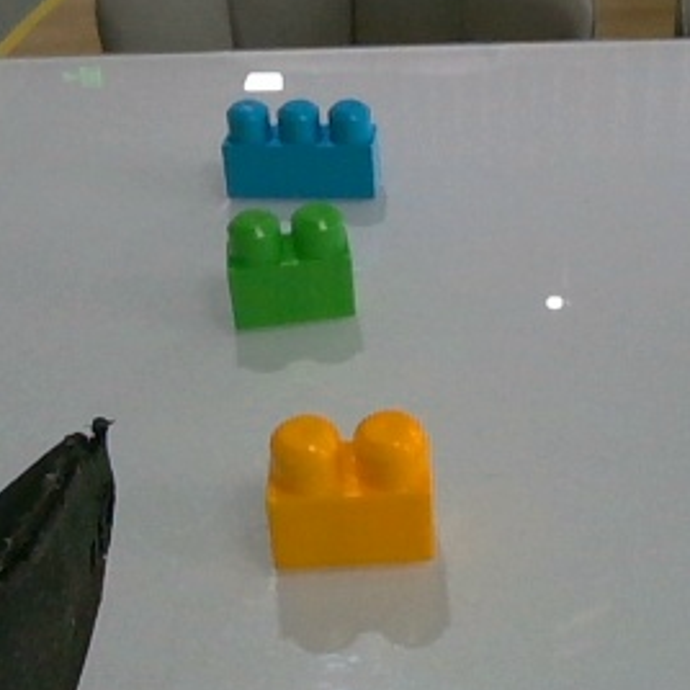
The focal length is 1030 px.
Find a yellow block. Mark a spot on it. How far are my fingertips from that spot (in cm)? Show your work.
Where the fingertips would meet: at (500, 417), depth ≈ 10.2 cm
Yellow block: at (351, 490), depth ≈ 38.5 cm
Forward = object depth − fingertip depth = 38.5 − 10.2 = 28.3 cm
Right of the fingertips ≈ -3.1 cm
Down from the fingertips ≈ 8.7 cm
Distance = √(forward² + right² + down²) = √(28.3² + (-3.1)² + 8.7²) = 29.8 cm
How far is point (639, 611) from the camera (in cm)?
38.3
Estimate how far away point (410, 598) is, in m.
0.389
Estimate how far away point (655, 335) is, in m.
0.526
